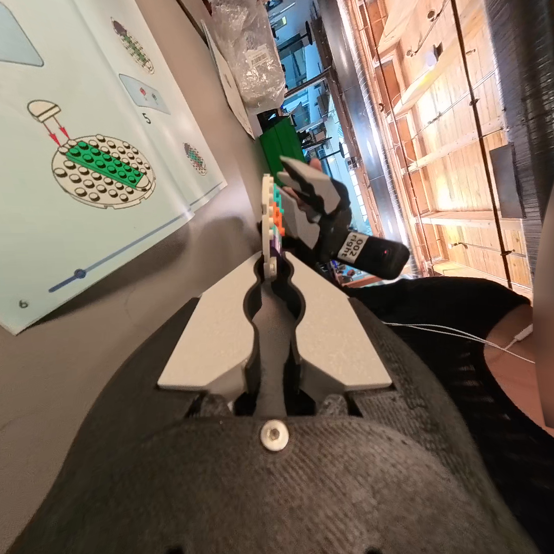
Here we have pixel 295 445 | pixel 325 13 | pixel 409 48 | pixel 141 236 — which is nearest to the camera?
pixel 295 445

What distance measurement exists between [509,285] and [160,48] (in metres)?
4.515

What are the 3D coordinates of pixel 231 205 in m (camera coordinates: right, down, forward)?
(-0.053, -0.083, 0.272)

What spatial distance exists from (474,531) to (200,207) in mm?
198

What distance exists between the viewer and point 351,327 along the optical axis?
0.269 ft

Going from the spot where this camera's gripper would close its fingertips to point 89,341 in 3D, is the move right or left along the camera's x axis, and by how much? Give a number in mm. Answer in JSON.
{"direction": "left", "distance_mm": 68}

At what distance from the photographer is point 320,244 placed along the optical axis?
10.86 inches

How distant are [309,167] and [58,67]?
0.540 ft

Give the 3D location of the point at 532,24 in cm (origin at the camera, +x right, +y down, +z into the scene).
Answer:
(179.4, -177.2, 163.0)

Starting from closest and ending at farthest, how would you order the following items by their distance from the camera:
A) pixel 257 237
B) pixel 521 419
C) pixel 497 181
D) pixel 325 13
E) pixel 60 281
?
pixel 60 281
pixel 521 419
pixel 257 237
pixel 497 181
pixel 325 13

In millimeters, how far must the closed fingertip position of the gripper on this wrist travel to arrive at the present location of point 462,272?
5764

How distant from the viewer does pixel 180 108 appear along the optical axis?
0.218 metres

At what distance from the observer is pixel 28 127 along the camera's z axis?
0.246ft

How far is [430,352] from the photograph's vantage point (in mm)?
256

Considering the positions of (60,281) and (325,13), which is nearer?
(60,281)

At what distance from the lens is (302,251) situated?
9.98 inches

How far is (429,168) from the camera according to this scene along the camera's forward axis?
4.817m

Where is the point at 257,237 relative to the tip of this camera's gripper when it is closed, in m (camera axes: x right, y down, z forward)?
(-0.028, -0.041, 0.179)

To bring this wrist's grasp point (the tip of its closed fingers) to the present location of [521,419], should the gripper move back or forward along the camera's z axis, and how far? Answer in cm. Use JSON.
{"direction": "forward", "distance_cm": 3.0}

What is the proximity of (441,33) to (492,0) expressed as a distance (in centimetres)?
231.4

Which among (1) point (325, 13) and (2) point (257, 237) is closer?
(2) point (257, 237)

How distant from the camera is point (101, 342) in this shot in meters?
0.087

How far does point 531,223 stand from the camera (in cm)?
209.8

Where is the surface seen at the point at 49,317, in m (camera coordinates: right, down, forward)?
(-0.073, 0.013, 0.075)

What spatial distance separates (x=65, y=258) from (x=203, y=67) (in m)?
0.406

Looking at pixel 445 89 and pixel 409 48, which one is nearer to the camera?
pixel 445 89
